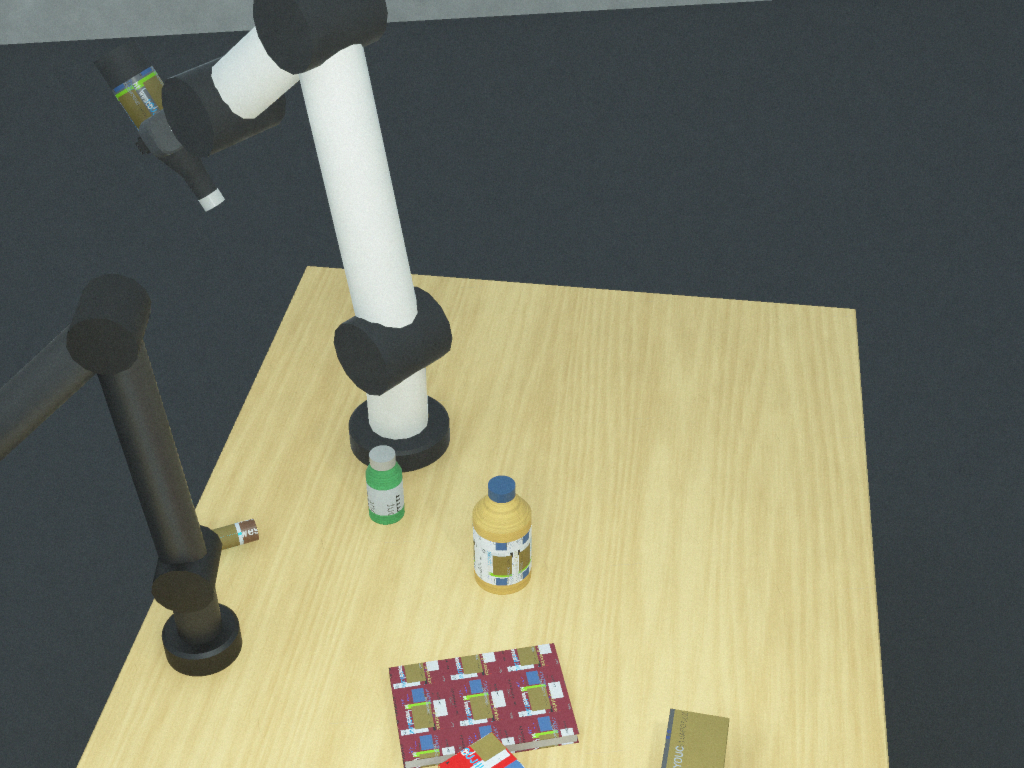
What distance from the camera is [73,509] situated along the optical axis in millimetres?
2585

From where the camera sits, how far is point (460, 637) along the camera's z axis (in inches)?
60.82

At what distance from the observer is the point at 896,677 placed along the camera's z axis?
2.274 m

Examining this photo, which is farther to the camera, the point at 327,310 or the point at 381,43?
the point at 381,43

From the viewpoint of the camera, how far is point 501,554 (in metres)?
1.553

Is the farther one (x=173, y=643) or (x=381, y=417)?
(x=381, y=417)

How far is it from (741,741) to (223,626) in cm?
55.2

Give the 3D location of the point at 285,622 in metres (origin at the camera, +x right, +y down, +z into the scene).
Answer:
(-0.248, 0.261, 1.563)

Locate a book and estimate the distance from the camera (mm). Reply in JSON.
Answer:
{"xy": [481, 704], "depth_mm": 1455}

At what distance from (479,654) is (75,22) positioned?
10.297ft

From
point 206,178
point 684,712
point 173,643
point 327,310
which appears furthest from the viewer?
point 327,310

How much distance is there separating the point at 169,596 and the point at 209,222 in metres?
2.033

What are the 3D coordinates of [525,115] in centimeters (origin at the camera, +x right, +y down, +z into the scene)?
(3.5, -70.5, 374.8)

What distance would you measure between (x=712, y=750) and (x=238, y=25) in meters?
3.289

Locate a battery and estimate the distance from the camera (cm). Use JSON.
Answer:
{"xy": [237, 533], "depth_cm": 163.9}

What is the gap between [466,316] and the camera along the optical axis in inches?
79.05

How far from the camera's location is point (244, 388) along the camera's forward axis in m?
2.857

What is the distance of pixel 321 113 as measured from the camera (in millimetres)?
1522

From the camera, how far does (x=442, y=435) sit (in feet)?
5.766
